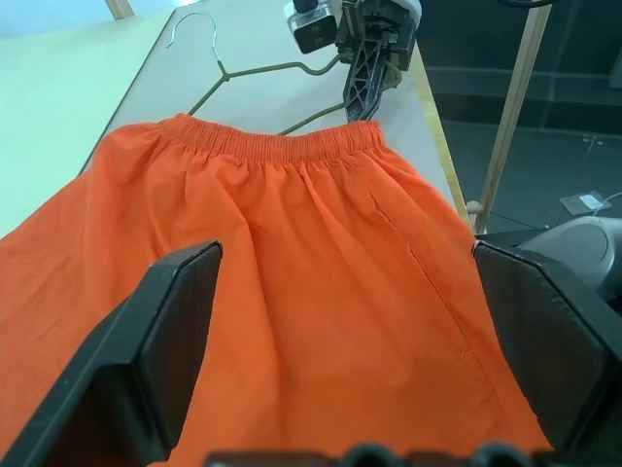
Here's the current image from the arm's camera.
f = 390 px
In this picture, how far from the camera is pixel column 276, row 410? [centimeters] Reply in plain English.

I'd estimate 21.7 cm.

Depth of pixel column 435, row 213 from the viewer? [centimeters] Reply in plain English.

About 27.1 cm.

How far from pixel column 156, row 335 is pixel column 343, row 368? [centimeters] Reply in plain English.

Best guess: 18.0 cm.

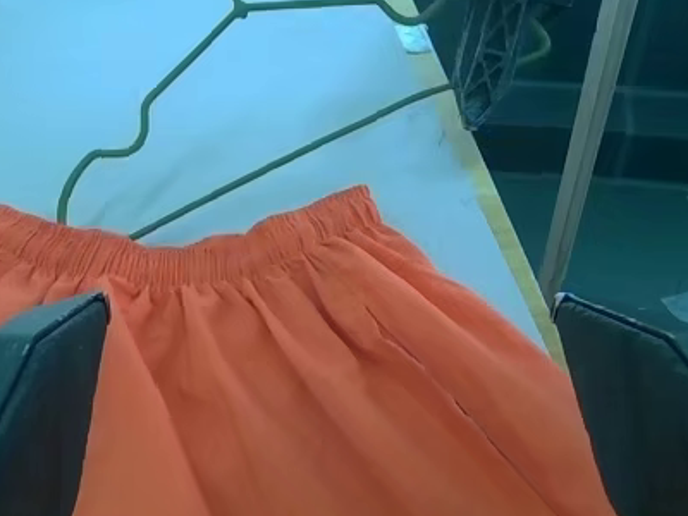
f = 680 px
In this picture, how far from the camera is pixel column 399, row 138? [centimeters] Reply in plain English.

I'd estimate 43.2 cm.

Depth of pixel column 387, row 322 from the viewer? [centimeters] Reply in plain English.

About 28.9 cm.

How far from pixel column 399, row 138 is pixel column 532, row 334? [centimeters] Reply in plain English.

Best guess: 16.9 cm.

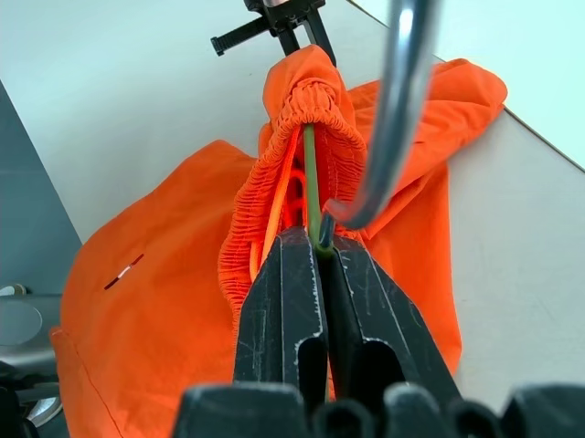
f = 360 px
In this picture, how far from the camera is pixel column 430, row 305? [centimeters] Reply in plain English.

I'd estimate 23.0 cm.

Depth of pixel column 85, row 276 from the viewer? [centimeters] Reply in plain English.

About 26.2 cm.

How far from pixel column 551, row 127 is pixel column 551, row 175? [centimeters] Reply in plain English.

Best guess: 4.2 cm.

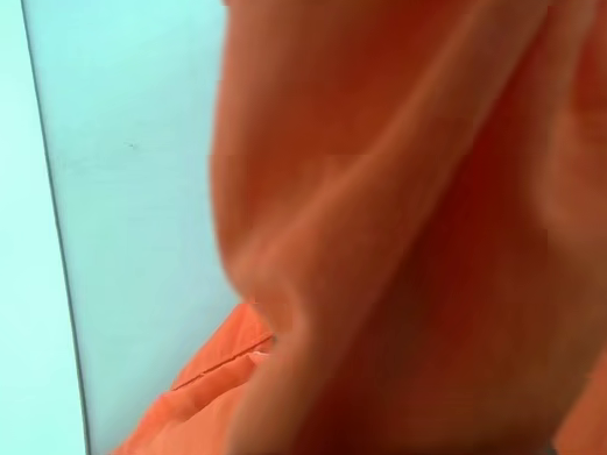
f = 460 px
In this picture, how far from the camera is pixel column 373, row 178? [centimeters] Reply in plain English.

I'd estimate 6.8 cm.

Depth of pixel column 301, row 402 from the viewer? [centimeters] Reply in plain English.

About 6.5 cm.

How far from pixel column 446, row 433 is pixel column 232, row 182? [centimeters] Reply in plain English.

Best guess: 5.6 cm.

